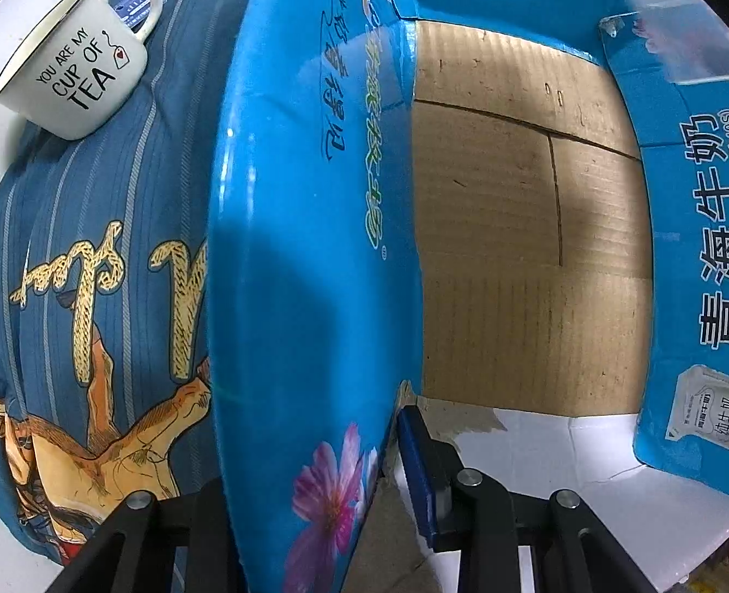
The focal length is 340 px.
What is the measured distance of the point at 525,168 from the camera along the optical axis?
0.430m

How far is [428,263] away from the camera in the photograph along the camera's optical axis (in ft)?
1.371

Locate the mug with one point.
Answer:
(71,79)

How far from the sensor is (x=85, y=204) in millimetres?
347

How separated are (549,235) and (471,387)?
245mm

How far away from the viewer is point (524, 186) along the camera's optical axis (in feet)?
1.410

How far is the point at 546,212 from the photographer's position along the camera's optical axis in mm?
431

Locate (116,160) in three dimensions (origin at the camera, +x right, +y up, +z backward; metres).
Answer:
(-0.348, 0.206, -0.357)

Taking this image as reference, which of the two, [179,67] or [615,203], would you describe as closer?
[179,67]

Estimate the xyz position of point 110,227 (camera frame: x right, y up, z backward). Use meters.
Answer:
(-0.332, 0.100, -0.346)

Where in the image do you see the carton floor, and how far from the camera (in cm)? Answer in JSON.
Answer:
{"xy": [529, 259], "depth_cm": 42.8}

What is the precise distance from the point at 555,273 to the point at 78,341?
0.676 m

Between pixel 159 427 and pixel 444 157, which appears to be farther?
pixel 444 157

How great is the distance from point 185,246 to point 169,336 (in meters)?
0.110

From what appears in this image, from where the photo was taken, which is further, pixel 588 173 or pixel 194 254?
pixel 588 173

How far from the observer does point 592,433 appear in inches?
16.10

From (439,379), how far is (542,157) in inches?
14.43

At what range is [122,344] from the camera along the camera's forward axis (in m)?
0.340

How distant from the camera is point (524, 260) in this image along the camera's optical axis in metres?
0.427
